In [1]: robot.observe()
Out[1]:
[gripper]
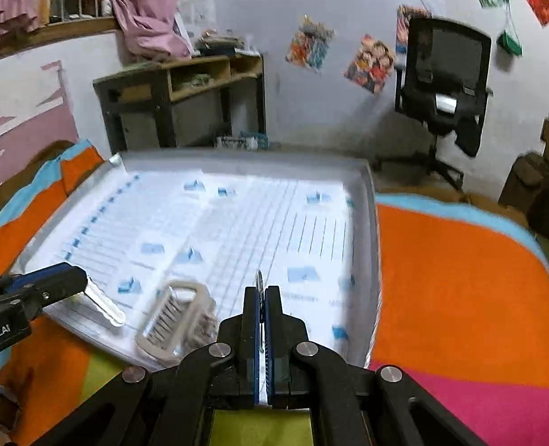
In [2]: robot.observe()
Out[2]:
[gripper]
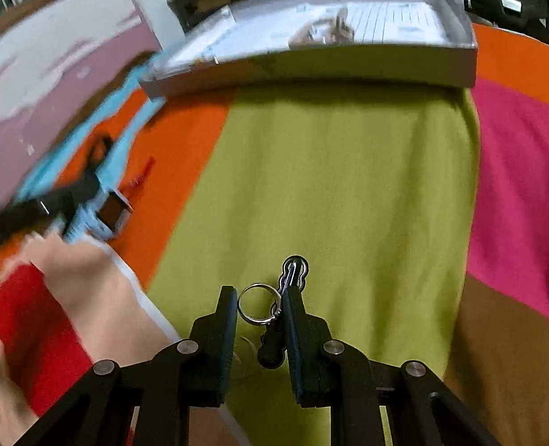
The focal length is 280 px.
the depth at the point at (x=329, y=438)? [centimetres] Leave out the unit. 12.8
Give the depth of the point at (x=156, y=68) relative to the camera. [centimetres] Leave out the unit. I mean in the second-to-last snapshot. 81.9
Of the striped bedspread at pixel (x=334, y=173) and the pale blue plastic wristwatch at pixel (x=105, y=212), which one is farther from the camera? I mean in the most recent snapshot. pale blue plastic wristwatch
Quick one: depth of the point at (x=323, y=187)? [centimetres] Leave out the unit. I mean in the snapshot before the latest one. 30.7
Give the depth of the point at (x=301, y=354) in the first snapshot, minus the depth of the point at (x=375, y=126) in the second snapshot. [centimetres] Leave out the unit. -11.6
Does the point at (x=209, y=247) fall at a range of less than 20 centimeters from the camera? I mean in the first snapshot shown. no
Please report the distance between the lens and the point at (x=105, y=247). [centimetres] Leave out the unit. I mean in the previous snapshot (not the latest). 25.4
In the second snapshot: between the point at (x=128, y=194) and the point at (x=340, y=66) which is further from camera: point at (x=128, y=194)
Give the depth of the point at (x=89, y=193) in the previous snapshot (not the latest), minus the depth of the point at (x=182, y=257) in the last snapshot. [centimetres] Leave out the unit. 10.5
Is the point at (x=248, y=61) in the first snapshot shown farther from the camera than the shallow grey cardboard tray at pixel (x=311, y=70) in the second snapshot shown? yes
